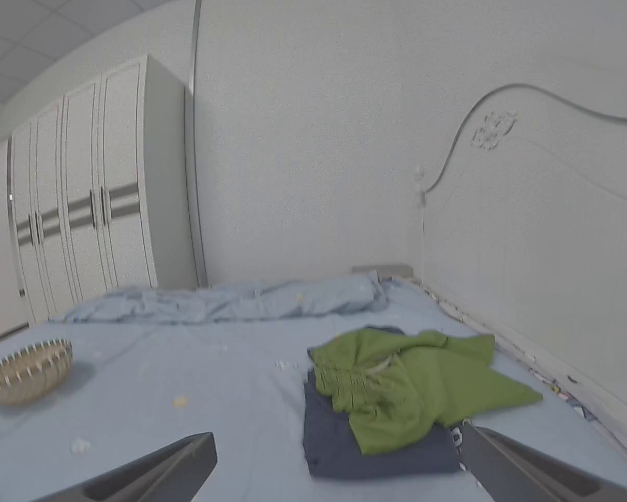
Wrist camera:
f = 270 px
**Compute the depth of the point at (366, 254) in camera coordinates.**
Approx. 191 cm.

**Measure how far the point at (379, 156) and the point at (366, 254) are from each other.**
Approx. 71 cm.

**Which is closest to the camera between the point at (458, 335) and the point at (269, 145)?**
The point at (458, 335).

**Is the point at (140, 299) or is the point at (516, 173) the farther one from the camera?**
The point at (140, 299).

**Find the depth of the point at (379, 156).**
Approx. 186 cm.

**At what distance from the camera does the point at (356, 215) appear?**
Approx. 190 cm.

